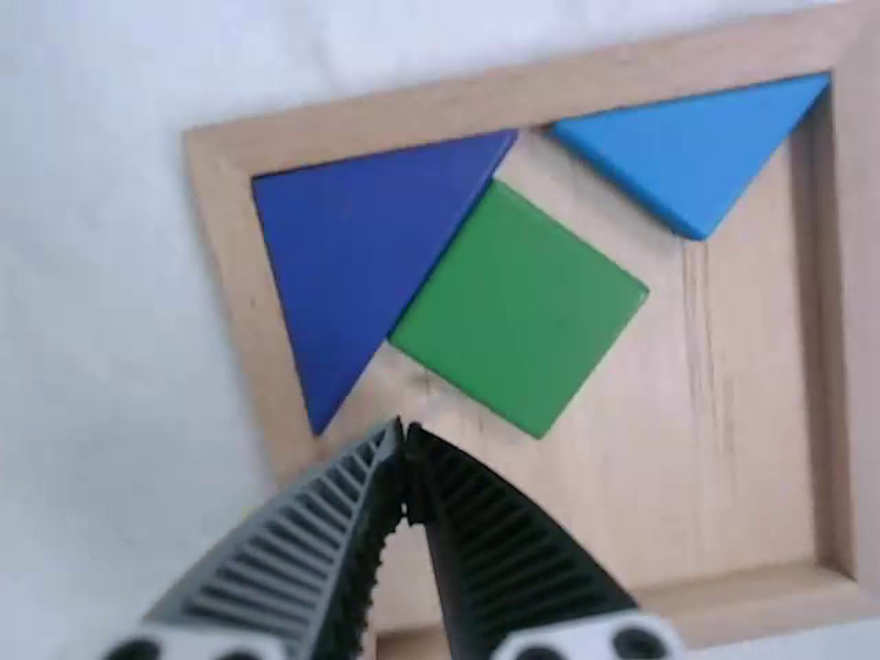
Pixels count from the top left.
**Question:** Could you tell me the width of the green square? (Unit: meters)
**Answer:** From the image, the width of the green square is estimated at 0.036 m.

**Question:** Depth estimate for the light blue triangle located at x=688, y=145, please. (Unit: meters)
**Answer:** The camera depth at the light blue triangle located at x=688, y=145 is 0.109 m.

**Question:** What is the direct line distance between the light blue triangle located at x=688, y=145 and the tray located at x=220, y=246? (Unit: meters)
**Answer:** The direct distance between the light blue triangle located at x=688, y=145 and the tray works out to 0.085 m.

